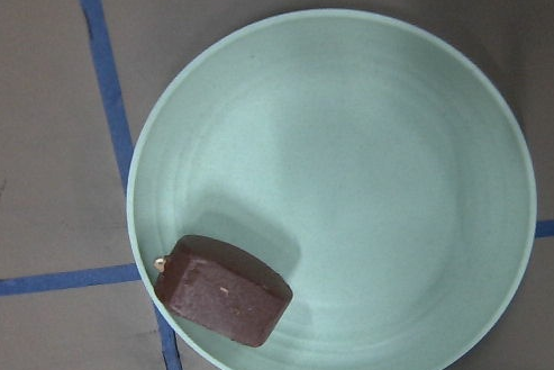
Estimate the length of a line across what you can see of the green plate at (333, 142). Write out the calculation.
Physical size ≈ 19.7 cm
Opposite edges: (128, 192), (534, 216)
Size in the image = √((534 − 128)² + (216 − 192)²) = 407 px
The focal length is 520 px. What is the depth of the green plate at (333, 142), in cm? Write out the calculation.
Distance = focal length × physical size ÷ size in the image = 520 × 19.7 ÷ 407 = 25.2 cm
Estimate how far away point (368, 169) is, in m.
0.270
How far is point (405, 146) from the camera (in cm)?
26.7
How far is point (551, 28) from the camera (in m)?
0.255
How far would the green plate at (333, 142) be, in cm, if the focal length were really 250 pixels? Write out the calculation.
Distance = focal length × physical size ÷ size in the image = 250 × 19.7 ÷ 407 = 12.1 cm
